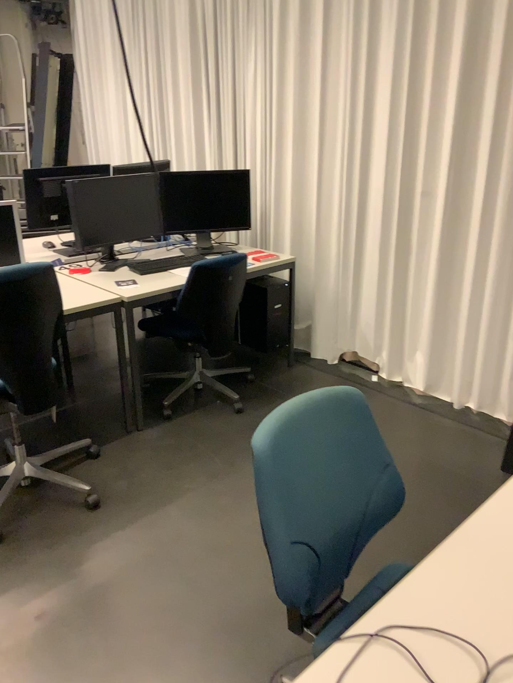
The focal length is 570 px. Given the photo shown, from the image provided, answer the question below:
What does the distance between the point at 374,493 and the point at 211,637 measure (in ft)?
2.81

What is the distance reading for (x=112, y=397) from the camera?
129 inches

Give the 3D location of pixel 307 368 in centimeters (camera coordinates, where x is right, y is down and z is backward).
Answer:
(34, 22, -371)

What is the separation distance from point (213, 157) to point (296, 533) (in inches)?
135

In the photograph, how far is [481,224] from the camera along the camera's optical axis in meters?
2.78

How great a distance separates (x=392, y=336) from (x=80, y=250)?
1.91 m

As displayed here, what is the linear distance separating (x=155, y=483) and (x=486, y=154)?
2.14 metres

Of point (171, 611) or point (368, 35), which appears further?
point (368, 35)

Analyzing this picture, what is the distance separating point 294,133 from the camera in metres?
3.53

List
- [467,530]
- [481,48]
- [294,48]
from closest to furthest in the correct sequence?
[467,530] → [481,48] → [294,48]

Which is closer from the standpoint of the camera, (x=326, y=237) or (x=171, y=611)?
(x=171, y=611)

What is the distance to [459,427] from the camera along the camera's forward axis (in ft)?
9.68

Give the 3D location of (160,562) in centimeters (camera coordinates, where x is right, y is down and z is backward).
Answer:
(-34, 82, -206)

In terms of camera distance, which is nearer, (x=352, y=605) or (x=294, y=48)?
(x=352, y=605)

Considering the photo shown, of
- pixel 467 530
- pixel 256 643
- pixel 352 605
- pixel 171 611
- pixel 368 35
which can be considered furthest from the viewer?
pixel 368 35

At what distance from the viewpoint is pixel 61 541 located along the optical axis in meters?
2.17

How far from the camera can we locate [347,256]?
3424 millimetres

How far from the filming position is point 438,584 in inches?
39.4

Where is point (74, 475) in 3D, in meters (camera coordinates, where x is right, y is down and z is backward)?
(-0.81, 0.63, -2.57)

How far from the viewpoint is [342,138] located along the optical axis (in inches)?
128

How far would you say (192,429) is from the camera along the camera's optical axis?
2977 millimetres

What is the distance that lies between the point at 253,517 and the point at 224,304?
1.13m

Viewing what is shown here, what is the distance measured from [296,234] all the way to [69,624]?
8.60 ft
